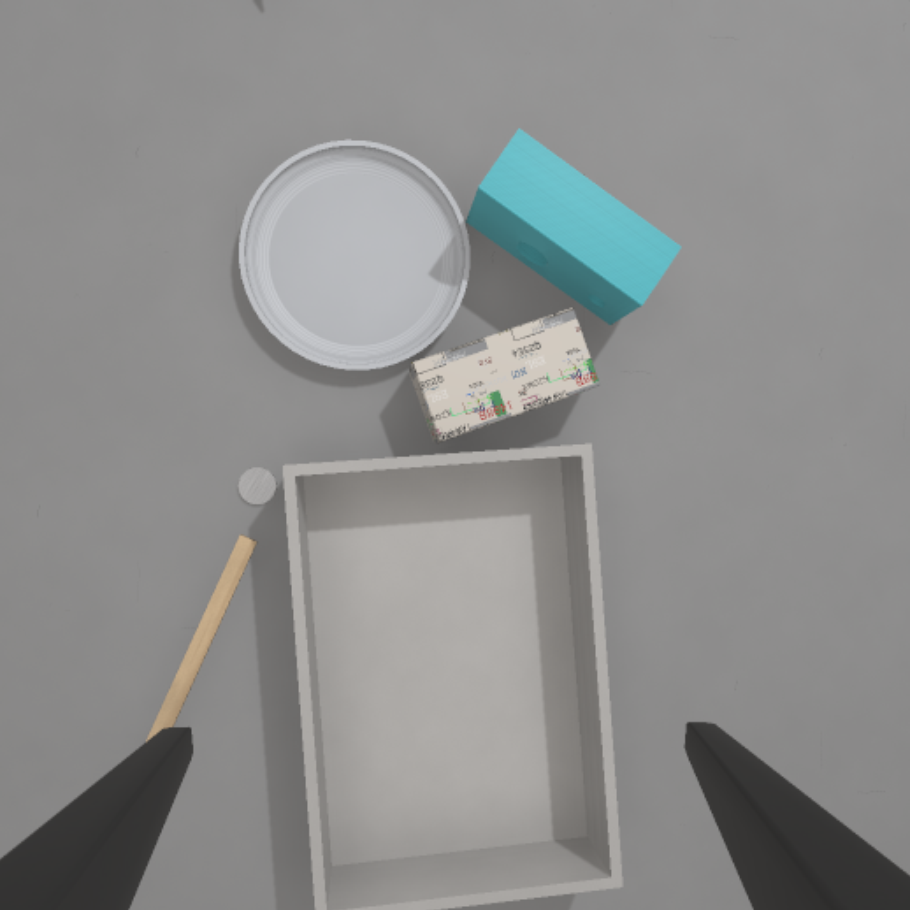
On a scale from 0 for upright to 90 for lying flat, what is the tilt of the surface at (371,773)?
Roughly 90°.
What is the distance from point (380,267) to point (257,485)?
Roughly 14.8 centimetres.
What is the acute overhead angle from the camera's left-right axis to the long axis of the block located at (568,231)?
Roughly 34°.
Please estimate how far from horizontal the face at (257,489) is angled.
Roughly 0°.
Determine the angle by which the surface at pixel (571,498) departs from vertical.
Roughly 1°.
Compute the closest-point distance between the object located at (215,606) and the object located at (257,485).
Roughly 1.9 centimetres.
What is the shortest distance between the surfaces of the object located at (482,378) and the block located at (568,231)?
Roughly 1.7 centimetres.
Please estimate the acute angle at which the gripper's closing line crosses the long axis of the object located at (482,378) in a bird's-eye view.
Roughly 19°.
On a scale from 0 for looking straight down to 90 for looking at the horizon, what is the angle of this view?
Roughly 6°.
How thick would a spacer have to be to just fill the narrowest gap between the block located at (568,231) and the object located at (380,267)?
Roughly 0.4 centimetres.
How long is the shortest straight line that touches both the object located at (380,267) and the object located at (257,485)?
Roughly 6.9 centimetres.
